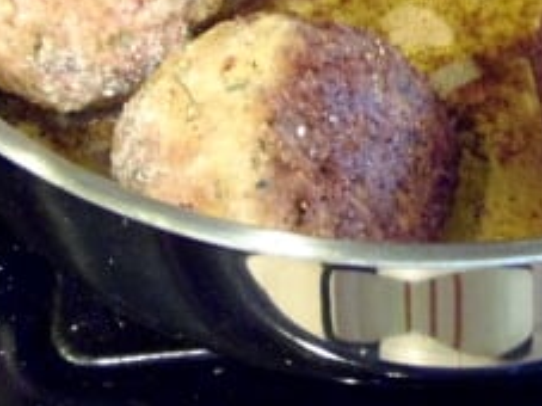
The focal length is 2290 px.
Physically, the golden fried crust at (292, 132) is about 0.072 m in length.
